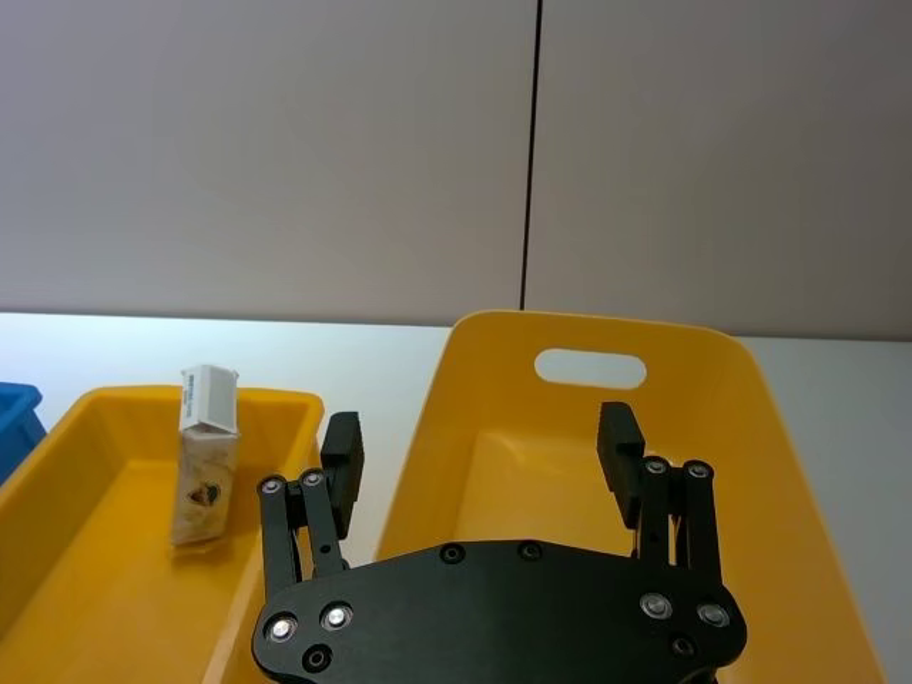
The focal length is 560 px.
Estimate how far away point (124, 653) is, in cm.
32.6
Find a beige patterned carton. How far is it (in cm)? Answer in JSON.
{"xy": [204, 456], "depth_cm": 33.3}
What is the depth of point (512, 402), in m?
0.45
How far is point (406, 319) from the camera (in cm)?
60.6
